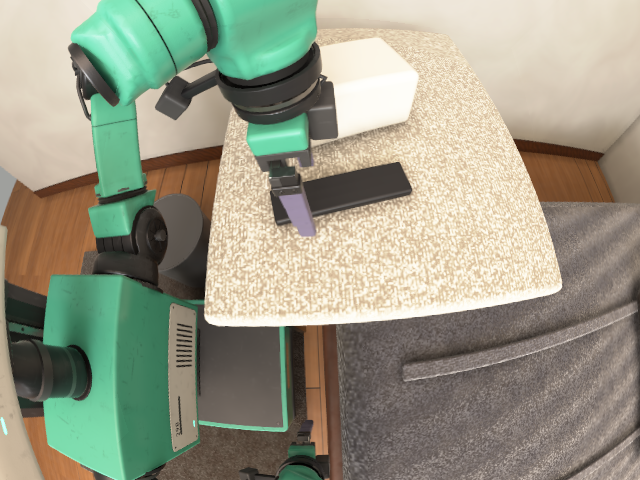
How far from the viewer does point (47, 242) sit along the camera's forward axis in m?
1.22

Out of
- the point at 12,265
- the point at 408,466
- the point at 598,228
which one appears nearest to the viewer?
the point at 408,466

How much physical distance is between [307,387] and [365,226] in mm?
804

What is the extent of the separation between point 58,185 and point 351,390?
2071 mm

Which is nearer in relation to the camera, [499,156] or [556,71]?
[499,156]

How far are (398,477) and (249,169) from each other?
551 millimetres

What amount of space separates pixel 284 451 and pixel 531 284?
0.96 meters

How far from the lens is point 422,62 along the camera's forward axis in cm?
47.4

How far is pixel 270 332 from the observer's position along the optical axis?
0.78 m

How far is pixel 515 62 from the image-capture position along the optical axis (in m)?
0.77

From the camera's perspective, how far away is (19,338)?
8.12 inches

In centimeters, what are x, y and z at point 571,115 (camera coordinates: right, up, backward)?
(130.8, 64.8, -95.7)

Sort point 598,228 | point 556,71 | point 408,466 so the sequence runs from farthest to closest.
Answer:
point 556,71 → point 598,228 → point 408,466

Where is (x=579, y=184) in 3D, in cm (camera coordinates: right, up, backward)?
(157.3, 33.6, -118.2)

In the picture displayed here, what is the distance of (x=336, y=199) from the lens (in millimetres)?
345

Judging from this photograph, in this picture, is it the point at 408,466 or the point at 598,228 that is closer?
the point at 408,466

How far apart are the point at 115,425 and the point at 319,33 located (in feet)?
2.55

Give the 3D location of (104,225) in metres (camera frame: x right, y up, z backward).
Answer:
(-0.286, 0.019, -0.301)

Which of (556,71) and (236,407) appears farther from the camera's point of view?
(556,71)

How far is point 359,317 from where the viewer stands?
30.9 cm

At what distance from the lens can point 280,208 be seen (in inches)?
13.55

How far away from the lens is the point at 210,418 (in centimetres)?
68.0

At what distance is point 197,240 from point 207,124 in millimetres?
585
